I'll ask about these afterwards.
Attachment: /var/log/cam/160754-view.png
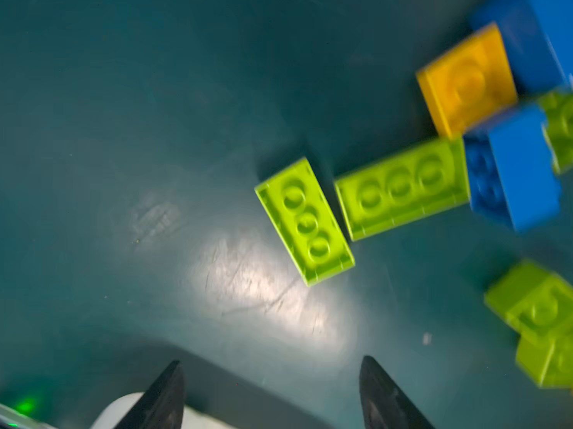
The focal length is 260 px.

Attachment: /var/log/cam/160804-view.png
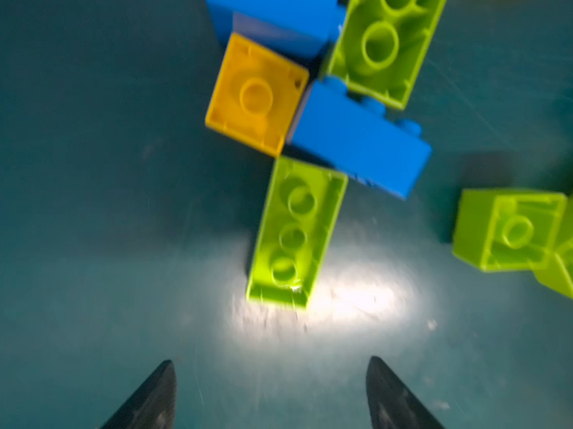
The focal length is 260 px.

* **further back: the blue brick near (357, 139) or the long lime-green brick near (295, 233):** The long lime-green brick.
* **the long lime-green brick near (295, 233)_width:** 3.2 cm.
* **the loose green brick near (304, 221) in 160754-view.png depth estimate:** 15.0 cm.
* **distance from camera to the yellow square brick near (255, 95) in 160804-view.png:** 10.2 cm.
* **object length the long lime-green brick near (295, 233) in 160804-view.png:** 6.3 cm.
